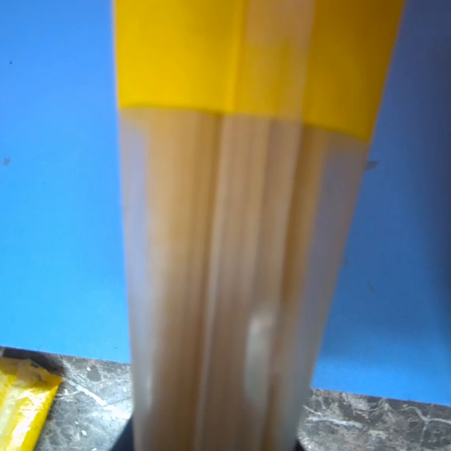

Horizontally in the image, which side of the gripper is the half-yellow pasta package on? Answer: left
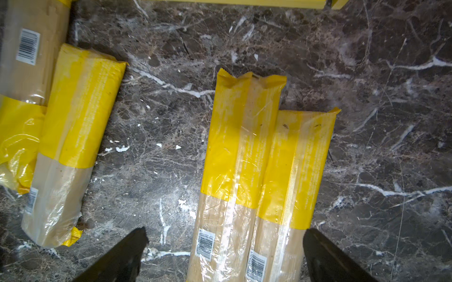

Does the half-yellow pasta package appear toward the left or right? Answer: left
